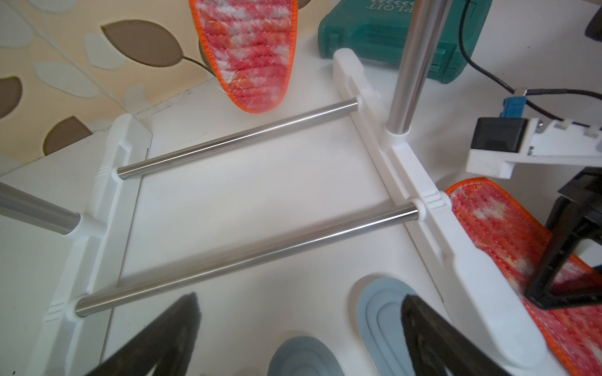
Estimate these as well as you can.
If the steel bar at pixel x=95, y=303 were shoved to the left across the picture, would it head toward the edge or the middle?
the edge
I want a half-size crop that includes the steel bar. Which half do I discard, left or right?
right
